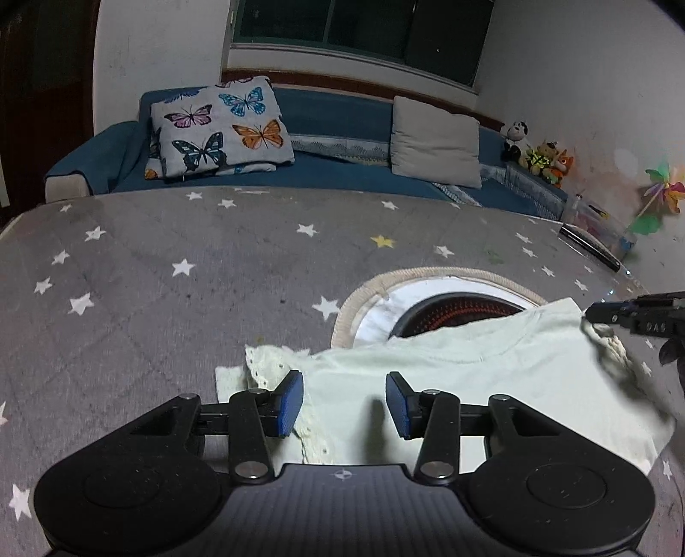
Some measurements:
pixel [480, 346] depth ... 245 mm
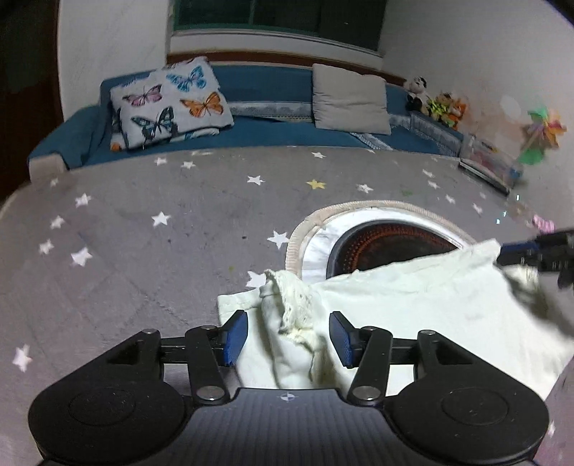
pixel [488, 284] depth ... 253 mm
